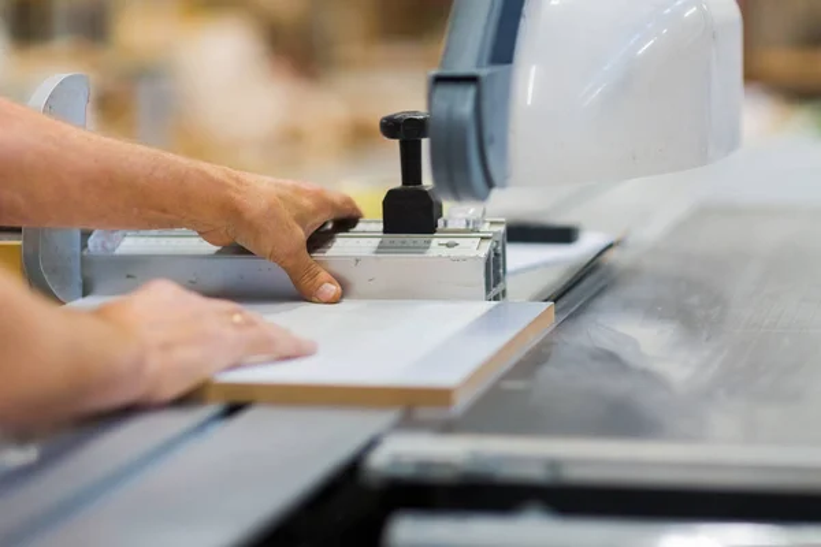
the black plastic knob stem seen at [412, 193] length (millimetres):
110
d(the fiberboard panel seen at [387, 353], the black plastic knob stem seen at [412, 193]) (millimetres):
328
